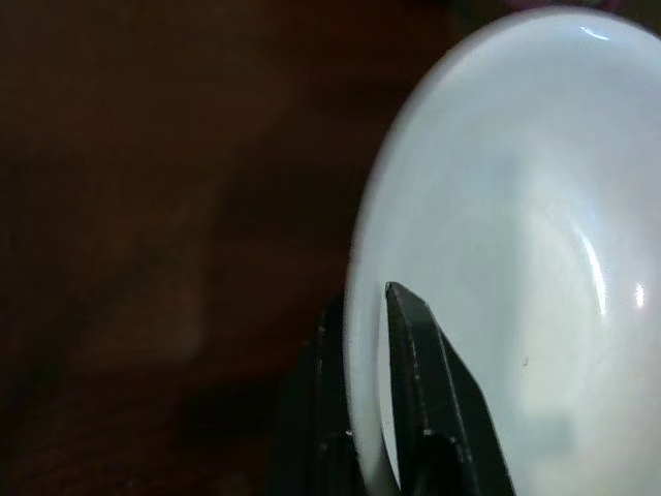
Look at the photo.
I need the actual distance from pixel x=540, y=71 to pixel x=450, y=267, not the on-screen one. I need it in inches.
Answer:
2.3
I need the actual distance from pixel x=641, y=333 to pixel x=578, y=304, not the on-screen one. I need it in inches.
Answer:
1.0
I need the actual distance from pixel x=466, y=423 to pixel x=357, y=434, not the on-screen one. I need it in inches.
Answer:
0.7
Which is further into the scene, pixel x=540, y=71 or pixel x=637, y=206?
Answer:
pixel x=637, y=206
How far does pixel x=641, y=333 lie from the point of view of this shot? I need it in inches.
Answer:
5.7
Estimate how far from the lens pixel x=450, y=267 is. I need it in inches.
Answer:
4.8
